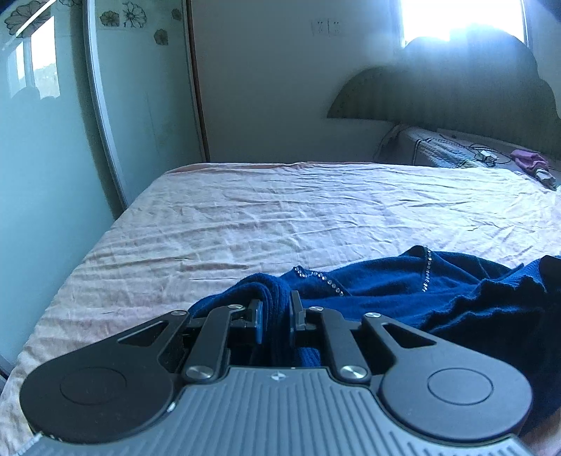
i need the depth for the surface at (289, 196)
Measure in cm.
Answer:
51.7 centimetres.
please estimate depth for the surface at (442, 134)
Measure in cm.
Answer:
106.3 centimetres.
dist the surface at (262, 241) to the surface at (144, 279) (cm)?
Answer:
18.6 centimetres.
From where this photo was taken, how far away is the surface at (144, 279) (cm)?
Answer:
33.5 centimetres.
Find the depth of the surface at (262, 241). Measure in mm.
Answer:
398 millimetres.
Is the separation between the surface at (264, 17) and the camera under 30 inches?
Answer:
No.
